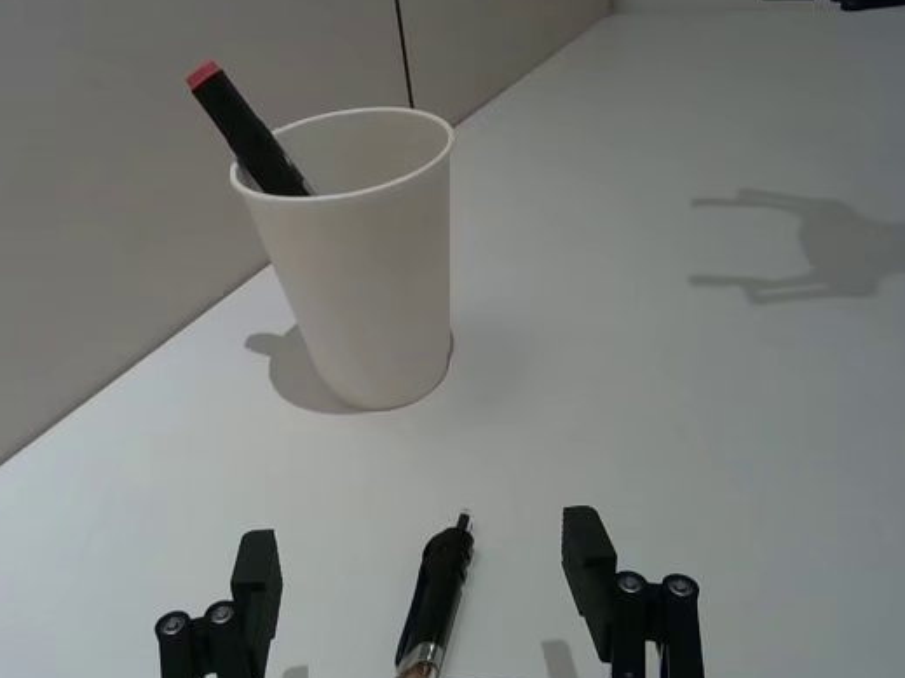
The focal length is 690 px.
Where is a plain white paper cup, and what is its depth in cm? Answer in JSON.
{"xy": [358, 250], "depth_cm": 25.2}
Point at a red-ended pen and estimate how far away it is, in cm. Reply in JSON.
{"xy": [253, 142], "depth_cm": 27.0}
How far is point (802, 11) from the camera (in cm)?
71.3
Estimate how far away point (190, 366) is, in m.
0.36
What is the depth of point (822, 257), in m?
0.36
